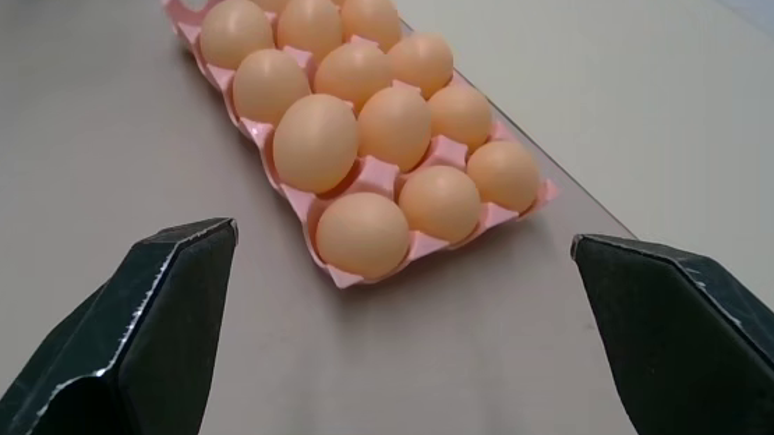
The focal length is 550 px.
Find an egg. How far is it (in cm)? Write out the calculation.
Pixel: (361, 230)
Edges: (321, 217), (406, 250)
Apparent size = sqrt((406 - 321)^2 + (250 - 217)^2) = 91 px
Physical size: about 4.2 cm
Distance from the camera = focal length * physical size / apparent size = 550 * 4.2 / 91 = 25.4 cm
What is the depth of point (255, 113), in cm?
28.4
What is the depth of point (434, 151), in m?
0.292
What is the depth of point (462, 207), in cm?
25.6
